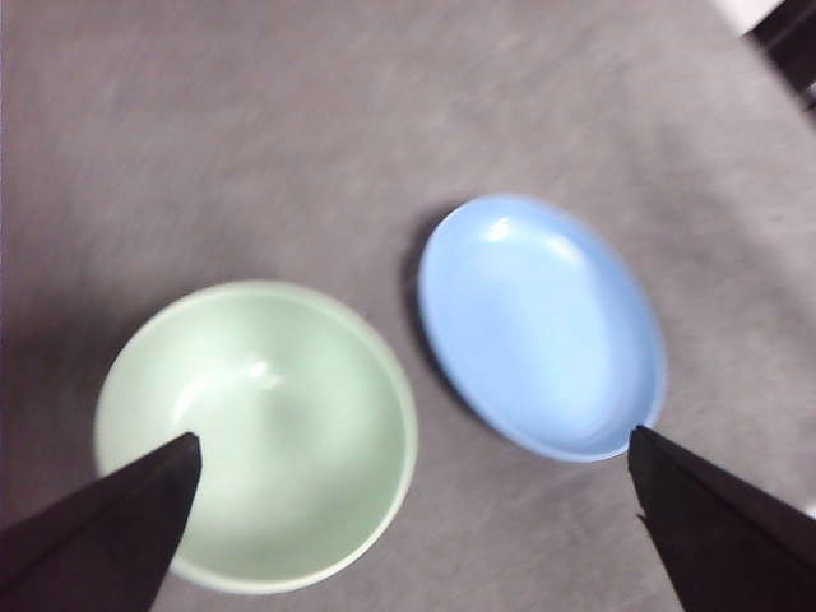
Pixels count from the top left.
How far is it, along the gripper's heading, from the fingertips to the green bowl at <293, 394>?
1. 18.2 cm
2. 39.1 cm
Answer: 1
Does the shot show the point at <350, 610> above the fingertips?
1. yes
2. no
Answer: 2
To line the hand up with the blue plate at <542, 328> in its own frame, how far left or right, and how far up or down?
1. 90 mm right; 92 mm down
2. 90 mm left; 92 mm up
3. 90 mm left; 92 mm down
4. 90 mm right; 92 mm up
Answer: 1
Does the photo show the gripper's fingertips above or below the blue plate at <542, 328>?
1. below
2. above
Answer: 1
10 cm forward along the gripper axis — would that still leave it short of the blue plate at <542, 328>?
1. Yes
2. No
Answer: 1
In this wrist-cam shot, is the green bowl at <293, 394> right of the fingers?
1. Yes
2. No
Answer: 2
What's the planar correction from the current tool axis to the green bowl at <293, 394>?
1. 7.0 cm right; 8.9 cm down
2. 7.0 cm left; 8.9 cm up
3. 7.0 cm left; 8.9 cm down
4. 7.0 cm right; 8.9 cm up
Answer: 3
